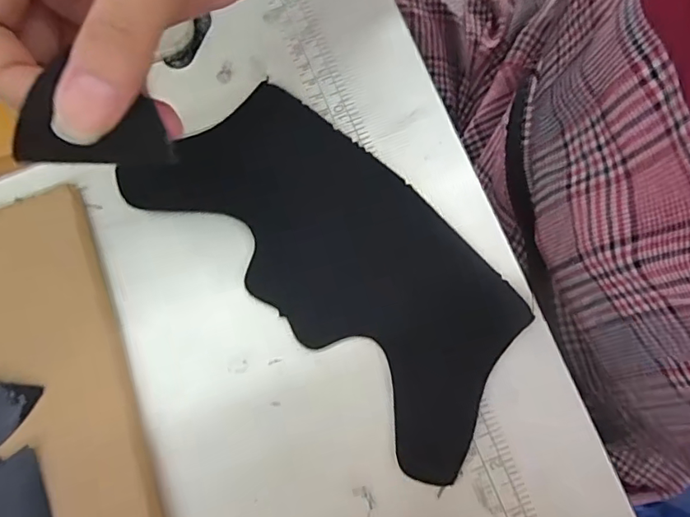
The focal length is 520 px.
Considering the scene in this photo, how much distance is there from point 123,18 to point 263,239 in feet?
0.501

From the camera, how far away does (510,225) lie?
0.357 meters

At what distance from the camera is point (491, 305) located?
0.271 metres

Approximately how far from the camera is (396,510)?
0.258 m

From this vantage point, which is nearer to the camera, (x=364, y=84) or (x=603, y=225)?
(x=603, y=225)

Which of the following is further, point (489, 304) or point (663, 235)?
point (489, 304)

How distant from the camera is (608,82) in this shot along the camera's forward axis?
0.793 ft

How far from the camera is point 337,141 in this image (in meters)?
0.289

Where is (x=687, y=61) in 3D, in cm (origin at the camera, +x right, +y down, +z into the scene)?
(13.2, -7.6, 20.1)

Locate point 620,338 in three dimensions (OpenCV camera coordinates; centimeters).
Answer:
(14.6, 4.3, 27.6)

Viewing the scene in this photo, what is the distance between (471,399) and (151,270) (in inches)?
7.02

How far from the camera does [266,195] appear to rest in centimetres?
28.3

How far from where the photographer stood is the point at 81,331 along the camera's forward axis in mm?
266

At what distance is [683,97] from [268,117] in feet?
0.645

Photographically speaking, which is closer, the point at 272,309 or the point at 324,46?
the point at 272,309

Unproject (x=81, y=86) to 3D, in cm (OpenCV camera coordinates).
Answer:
(-7.1, -4.7, 14.1)

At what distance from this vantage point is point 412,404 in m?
0.265

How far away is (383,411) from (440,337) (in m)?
0.048

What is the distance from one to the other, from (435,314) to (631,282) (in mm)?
94

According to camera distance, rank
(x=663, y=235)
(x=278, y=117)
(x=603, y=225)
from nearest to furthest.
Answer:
(x=663, y=235)
(x=603, y=225)
(x=278, y=117)

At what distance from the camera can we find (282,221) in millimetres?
282

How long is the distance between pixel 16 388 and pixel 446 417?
21.3cm

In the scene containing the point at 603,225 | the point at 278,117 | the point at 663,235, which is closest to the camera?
the point at 663,235
